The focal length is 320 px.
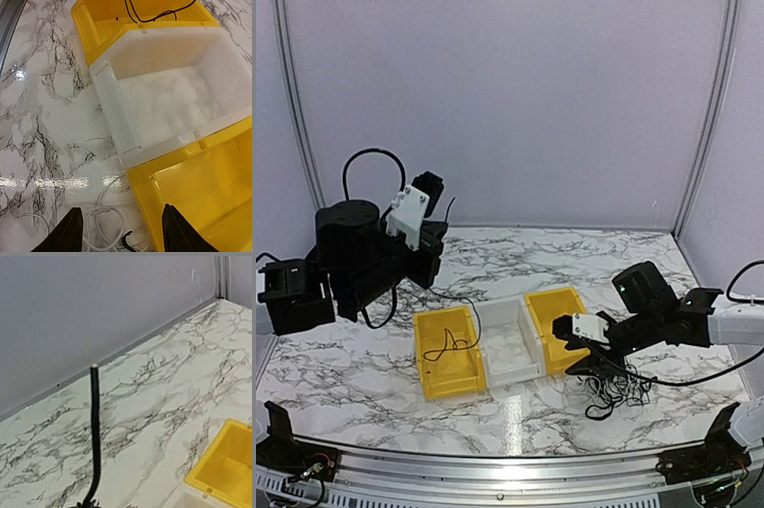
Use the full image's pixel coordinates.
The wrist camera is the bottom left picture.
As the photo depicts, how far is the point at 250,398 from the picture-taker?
562 millimetres

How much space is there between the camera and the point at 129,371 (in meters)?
0.68

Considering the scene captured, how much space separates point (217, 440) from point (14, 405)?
1.401ft

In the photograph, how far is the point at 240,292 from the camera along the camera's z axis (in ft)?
2.83

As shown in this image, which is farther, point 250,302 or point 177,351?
point 250,302

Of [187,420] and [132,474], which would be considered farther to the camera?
[187,420]

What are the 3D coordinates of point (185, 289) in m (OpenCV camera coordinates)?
(0.159, -0.236, 0.809)

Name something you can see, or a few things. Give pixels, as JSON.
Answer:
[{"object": "thin black cable", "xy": [96, 433]}]

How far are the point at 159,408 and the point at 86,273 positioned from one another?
301mm

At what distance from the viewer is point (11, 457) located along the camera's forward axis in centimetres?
54.0

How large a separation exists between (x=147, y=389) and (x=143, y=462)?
17.3 centimetres

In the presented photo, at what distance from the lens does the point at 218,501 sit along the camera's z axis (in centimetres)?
34.4

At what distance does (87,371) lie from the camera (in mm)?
715

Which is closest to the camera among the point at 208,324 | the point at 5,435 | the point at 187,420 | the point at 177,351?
the point at 187,420

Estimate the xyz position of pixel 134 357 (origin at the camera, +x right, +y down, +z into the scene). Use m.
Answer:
(0.020, -0.054, 0.714)

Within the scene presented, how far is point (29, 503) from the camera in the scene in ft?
1.52

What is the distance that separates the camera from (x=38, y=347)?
0.63 metres

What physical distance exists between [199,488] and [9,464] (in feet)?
1.09
